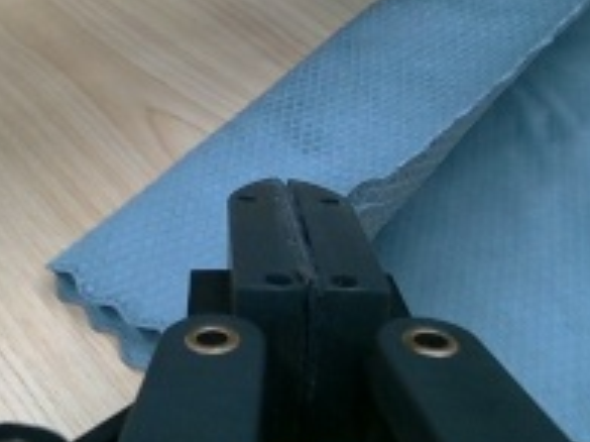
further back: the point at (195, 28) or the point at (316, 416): The point at (195, 28)
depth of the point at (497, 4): 0.187 meters
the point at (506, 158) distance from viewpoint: 0.196 meters
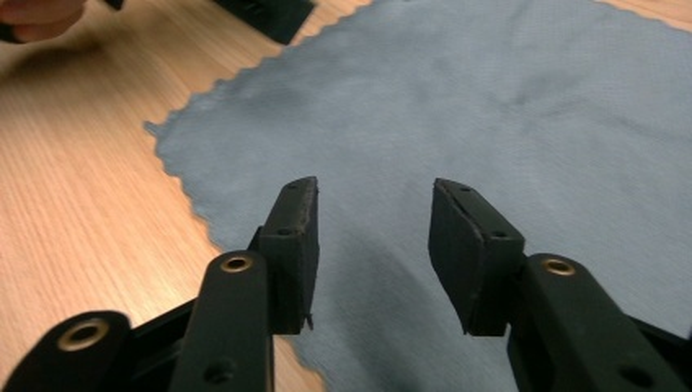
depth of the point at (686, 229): 0.127 meters
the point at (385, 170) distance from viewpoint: 0.144 meters
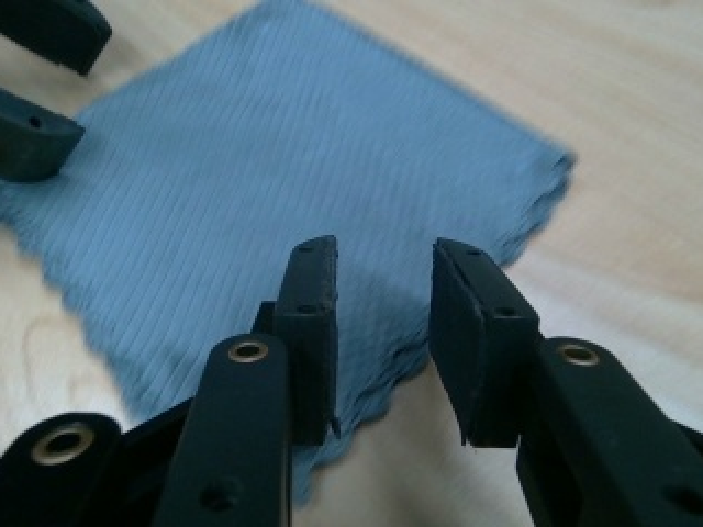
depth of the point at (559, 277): 0.123 meters
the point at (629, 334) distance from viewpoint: 0.115 meters
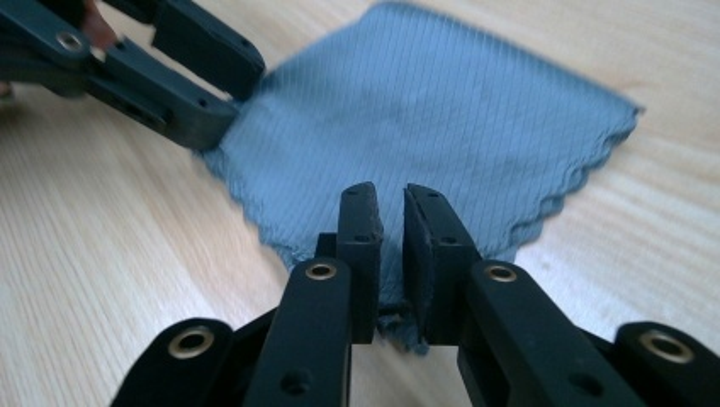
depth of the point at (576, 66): 0.153 meters
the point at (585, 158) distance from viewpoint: 0.126 meters
